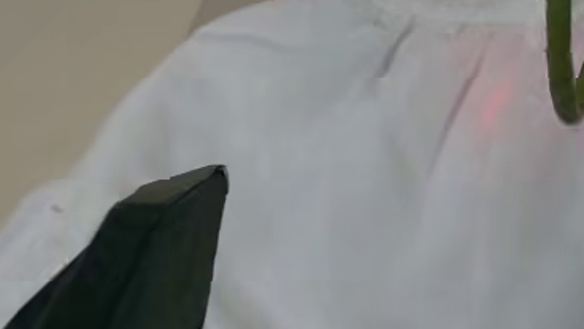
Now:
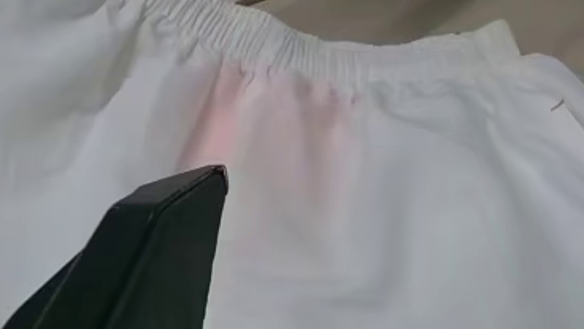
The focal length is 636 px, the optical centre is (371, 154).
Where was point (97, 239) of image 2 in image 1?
on the gripper
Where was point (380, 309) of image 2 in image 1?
out of view
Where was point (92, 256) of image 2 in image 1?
on the gripper
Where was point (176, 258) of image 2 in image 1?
on the gripper
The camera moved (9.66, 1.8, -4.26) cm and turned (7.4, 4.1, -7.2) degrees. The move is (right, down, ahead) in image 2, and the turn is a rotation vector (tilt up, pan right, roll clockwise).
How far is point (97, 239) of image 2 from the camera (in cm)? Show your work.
In image 1: it moves with the camera, so can't triangulate
Depth: about 7.2 cm
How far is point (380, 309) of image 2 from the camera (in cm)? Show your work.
In image 1: out of view, so can't triangulate
Depth: about 26.3 cm
